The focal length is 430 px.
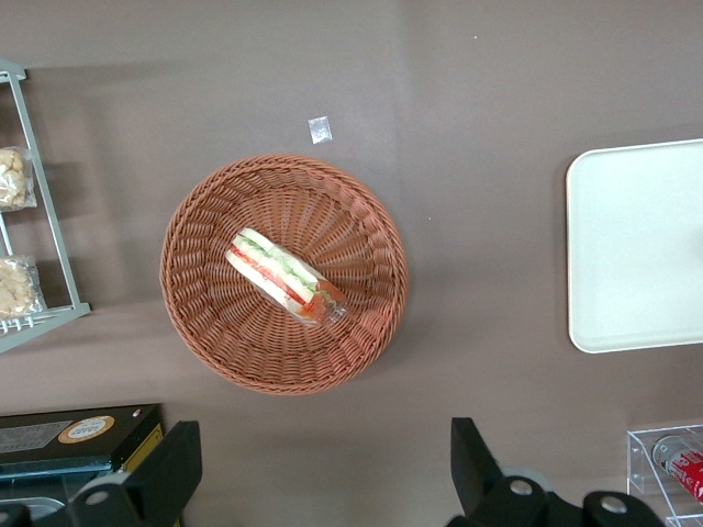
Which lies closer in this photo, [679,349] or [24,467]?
[24,467]

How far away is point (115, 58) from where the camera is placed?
1.712 ft

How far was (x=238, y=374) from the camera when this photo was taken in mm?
534

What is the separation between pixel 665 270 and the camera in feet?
1.81

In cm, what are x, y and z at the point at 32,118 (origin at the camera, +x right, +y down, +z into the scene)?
(-40.8, -19.2, 53.6)

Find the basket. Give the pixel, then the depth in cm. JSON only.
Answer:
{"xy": [199, 318], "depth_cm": 54.3}

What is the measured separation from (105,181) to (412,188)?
0.40 m

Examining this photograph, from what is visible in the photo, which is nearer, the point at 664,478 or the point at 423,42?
the point at 423,42

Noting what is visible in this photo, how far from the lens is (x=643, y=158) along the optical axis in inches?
20.80

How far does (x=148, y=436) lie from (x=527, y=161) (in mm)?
604

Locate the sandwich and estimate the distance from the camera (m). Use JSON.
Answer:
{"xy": [283, 278], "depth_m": 0.457}

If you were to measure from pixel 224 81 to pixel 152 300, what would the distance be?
30.1 centimetres

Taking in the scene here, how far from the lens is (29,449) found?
50.5 cm

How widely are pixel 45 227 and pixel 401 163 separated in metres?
0.47

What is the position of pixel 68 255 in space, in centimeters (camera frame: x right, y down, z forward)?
(-38.4, -2.0, 56.7)

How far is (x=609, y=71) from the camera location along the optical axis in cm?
51.4

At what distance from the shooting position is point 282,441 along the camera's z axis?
61.0cm

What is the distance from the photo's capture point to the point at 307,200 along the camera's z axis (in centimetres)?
53.3

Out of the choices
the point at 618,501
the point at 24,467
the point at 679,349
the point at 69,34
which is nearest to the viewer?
the point at 618,501
